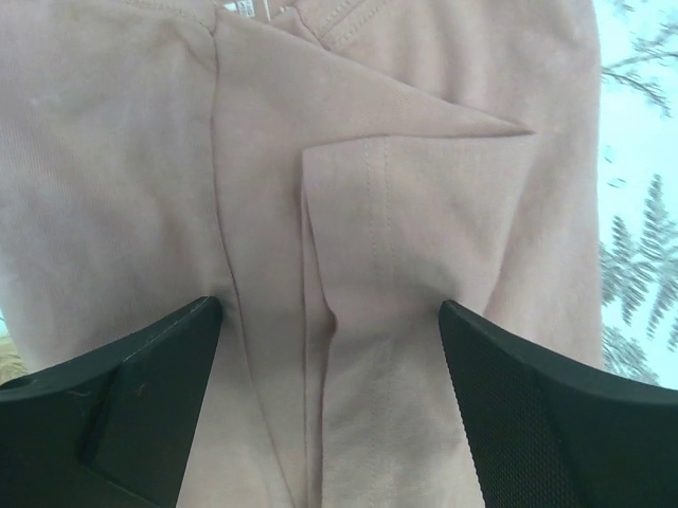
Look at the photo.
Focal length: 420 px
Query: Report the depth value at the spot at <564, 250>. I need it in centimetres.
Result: about 16.1 centimetres
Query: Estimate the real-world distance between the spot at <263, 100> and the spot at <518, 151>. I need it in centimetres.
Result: about 9.3 centimetres
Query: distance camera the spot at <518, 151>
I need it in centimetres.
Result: about 15.1 centimetres
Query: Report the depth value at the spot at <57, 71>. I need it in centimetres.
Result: about 13.2 centimetres
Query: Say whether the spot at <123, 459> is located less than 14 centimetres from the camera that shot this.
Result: yes
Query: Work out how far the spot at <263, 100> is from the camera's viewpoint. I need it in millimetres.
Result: about 139 millimetres
